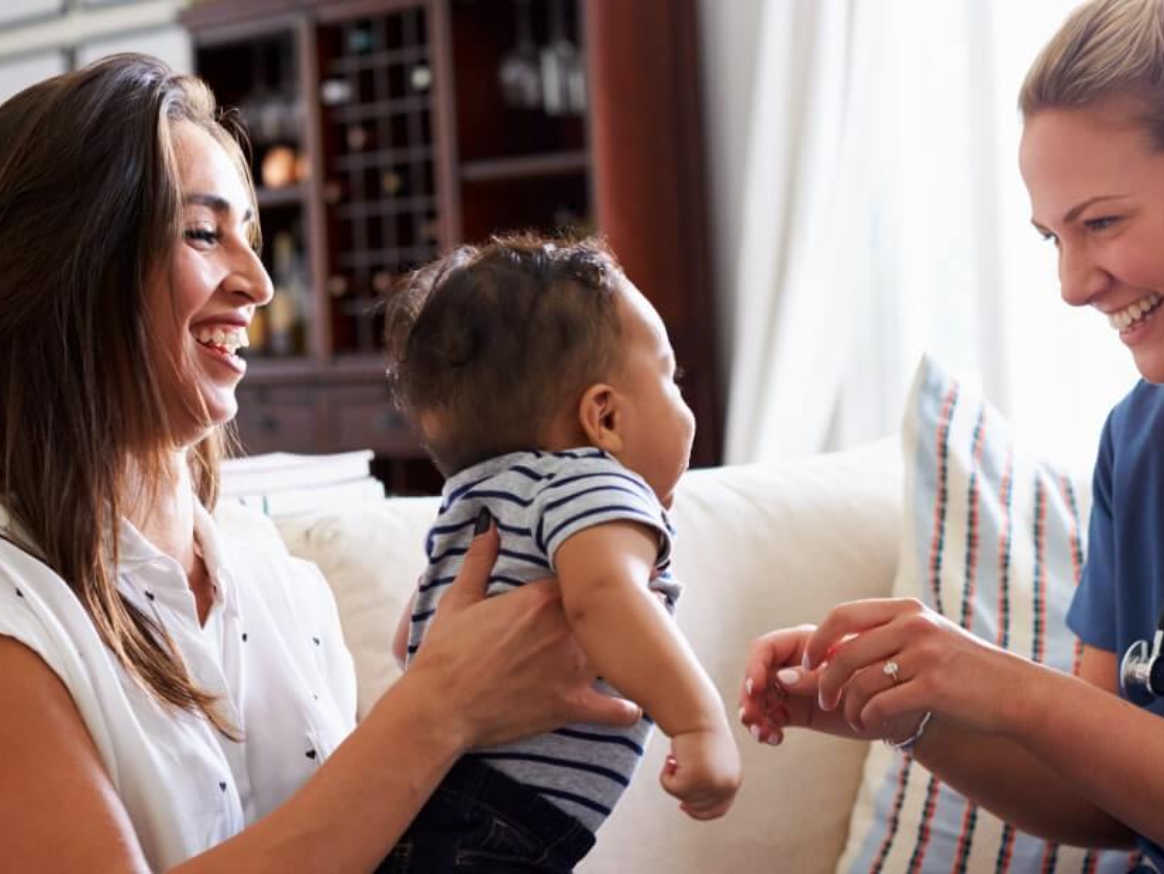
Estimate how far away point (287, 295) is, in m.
4.441
